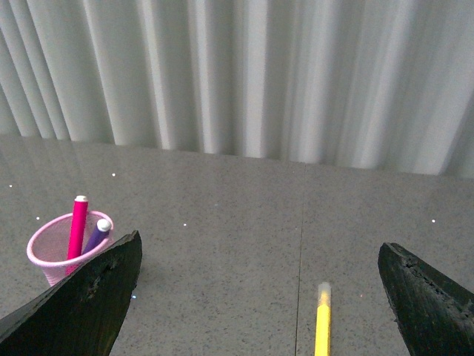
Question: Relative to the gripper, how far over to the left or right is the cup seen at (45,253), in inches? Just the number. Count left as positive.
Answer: +8.8

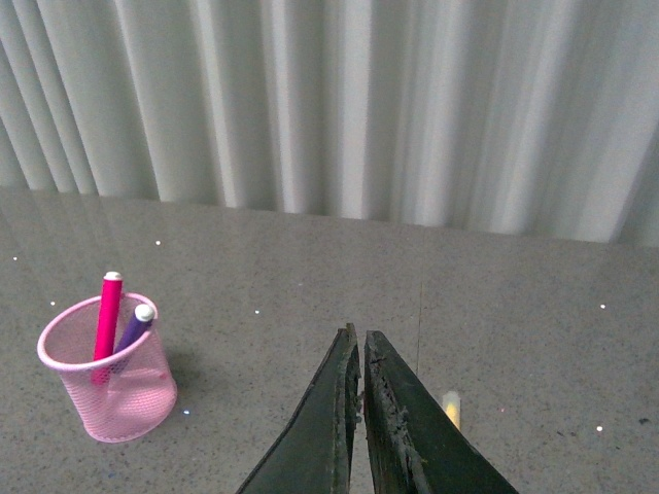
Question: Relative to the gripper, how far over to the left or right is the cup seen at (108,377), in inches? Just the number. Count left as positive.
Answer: +6.9

